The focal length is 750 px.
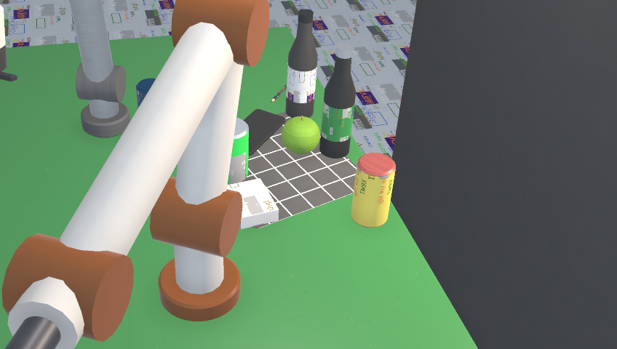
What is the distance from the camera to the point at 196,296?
3.703 ft

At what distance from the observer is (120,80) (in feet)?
4.802

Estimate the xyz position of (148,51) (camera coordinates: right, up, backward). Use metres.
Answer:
(-0.380, 0.291, -1.789)

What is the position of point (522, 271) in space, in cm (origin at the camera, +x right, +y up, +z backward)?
(47.4, -21.5, -167.3)

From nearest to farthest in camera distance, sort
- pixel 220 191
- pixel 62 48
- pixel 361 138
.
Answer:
pixel 220 191, pixel 62 48, pixel 361 138

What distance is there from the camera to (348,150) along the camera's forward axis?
1.505 meters

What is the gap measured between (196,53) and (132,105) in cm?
69.6

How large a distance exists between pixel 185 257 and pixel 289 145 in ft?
1.432

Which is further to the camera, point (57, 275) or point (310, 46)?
point (310, 46)

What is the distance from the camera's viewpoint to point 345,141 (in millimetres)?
1473

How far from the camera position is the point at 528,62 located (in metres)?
1.546

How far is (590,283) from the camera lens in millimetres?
1438

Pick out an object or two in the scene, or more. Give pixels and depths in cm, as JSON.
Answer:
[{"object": "box", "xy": [255, 203], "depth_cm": 132.2}, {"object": "can", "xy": [372, 190], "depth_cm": 127.6}, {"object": "bottle", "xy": [302, 69], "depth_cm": 152.4}]

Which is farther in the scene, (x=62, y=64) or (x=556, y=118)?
(x=62, y=64)

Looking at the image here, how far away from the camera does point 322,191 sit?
4.609 feet

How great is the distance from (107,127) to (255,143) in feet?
0.955

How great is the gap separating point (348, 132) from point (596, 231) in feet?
1.631

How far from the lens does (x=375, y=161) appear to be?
128.4 centimetres
